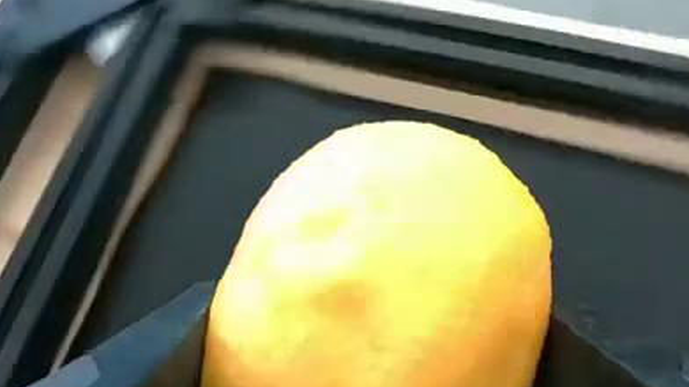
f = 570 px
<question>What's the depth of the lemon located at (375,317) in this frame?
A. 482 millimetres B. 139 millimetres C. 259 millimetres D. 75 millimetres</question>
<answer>D</answer>
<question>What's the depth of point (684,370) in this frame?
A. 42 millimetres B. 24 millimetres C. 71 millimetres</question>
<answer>C</answer>
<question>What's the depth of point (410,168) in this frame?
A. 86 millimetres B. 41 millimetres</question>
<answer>A</answer>
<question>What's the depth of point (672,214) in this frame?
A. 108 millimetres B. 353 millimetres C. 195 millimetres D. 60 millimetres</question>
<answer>C</answer>
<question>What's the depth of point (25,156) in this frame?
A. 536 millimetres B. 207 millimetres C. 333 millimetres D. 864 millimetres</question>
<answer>B</answer>
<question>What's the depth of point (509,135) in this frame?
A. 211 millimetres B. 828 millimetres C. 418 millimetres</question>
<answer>A</answer>
